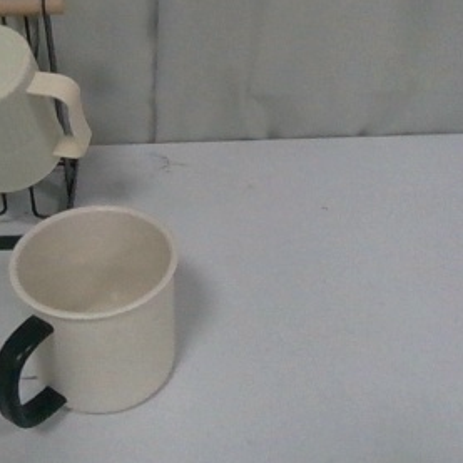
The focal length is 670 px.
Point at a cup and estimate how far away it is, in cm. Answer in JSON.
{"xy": [94, 268], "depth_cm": 43.6}
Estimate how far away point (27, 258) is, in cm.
38.2
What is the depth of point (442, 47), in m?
0.574
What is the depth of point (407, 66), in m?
0.587
